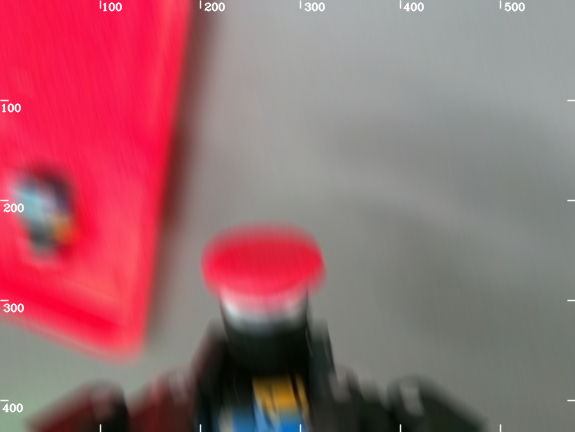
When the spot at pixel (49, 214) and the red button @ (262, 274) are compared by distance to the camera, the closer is the red button @ (262, 274).
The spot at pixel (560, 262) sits twenty-seven centimetres from the camera.
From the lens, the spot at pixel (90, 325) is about thirty-eight centimetres away.
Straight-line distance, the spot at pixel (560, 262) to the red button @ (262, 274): twenty-four centimetres.
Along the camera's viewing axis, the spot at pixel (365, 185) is twenty-eight centimetres out.
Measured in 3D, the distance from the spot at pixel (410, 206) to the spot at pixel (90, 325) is thirty centimetres.
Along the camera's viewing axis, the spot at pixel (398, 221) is twenty-nine centimetres out.
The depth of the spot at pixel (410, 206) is twenty-eight centimetres.
